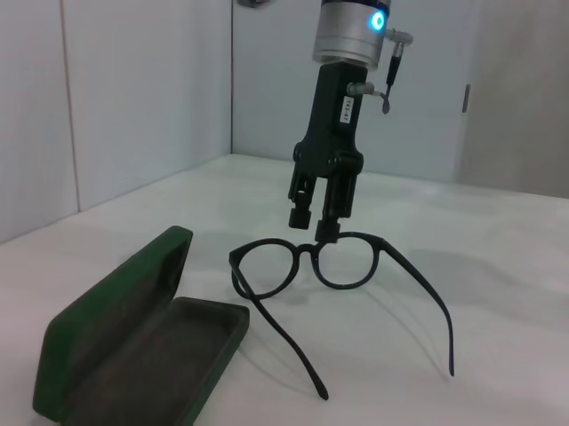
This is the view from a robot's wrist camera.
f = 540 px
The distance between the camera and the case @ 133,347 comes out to 14 inches.
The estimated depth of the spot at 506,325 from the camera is 18 inches.
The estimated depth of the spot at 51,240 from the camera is 23 inches.
